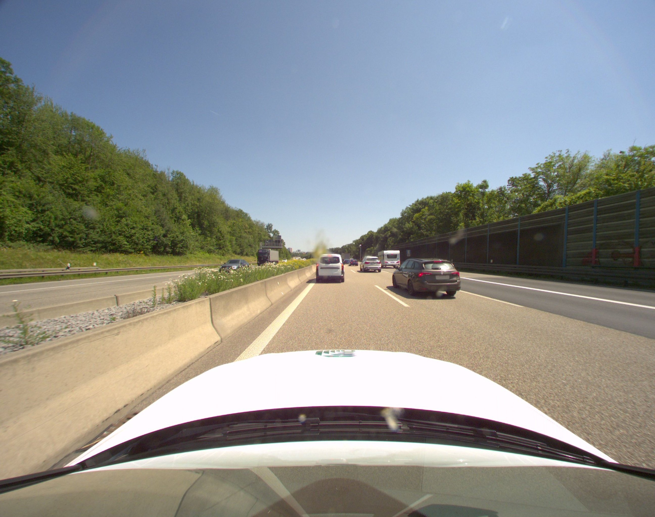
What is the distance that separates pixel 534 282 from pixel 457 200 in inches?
1099

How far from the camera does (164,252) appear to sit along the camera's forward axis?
145ft

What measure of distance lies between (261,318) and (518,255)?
890 inches

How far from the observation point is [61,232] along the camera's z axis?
25.9 meters

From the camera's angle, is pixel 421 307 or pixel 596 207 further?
pixel 596 207

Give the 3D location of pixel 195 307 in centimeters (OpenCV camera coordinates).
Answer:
(-224, 82, 402)

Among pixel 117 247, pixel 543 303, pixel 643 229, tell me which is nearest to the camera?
pixel 543 303

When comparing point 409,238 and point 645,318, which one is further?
point 409,238

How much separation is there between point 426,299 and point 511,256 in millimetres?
17622

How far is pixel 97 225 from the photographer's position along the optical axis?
29626 mm

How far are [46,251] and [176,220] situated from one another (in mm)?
26424

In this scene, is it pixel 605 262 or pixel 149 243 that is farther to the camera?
pixel 149 243

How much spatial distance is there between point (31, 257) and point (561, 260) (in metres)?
42.2

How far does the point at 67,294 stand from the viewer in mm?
11292

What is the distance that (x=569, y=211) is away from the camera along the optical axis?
16.3m

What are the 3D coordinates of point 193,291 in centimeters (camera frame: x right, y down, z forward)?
(-297, 74, 527)

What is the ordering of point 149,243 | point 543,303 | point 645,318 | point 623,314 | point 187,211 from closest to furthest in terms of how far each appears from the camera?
point 645,318 → point 623,314 → point 543,303 → point 149,243 → point 187,211

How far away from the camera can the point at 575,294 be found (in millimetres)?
9854

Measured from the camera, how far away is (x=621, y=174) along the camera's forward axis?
53.8ft

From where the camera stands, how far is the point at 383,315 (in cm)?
641

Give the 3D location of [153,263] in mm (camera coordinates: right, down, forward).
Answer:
(-24809, 926, 33960)

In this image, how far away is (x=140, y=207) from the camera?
39597mm

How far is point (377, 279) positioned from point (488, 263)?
41.2 feet
